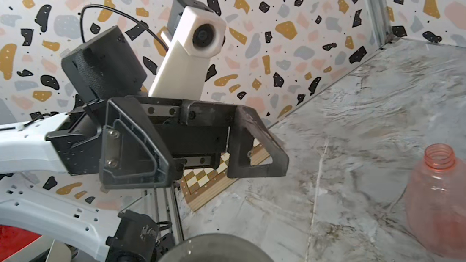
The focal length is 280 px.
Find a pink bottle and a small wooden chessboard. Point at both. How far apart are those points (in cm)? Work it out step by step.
Pink bottle: pixel (450, 205), depth ~ 31.9 cm
Small wooden chessboard: pixel (204, 183), depth ~ 65.8 cm
Offset in the image plane ~ 29.0 cm
Depth offset = 65.8 - 31.9 = 33.9 cm
Total distance = sqrt(offset in the image plane**2 + depth offset**2) = sqrt(29.0**2 + 33.9**2) = 44.6 cm
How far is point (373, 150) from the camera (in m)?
0.528
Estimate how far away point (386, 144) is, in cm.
52.2
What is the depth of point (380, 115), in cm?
58.2
